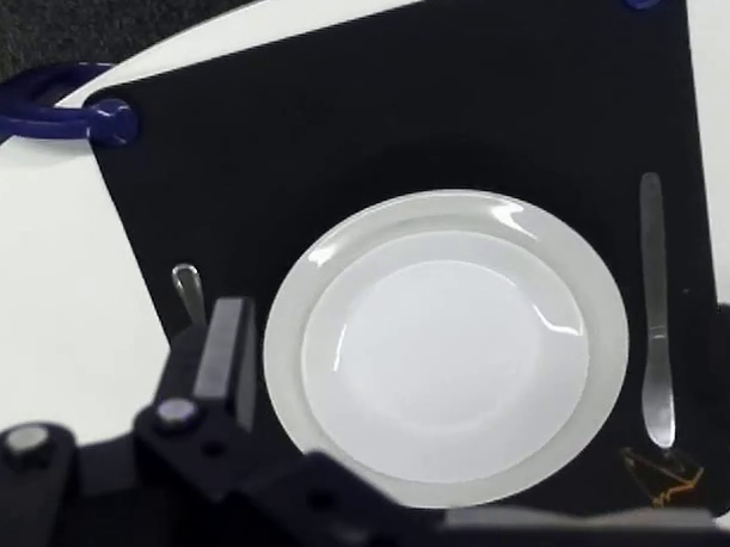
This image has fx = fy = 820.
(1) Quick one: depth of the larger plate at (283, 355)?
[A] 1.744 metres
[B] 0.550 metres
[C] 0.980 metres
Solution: B
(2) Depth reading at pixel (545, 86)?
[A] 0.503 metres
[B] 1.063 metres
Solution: A
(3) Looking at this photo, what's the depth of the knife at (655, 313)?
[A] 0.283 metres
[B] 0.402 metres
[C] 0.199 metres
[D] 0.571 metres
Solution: D
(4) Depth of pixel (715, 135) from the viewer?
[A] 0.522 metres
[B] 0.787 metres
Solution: A
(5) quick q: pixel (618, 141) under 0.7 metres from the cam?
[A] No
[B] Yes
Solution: B
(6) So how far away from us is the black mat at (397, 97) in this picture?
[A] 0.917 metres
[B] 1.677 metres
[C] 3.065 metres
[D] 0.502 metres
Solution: D
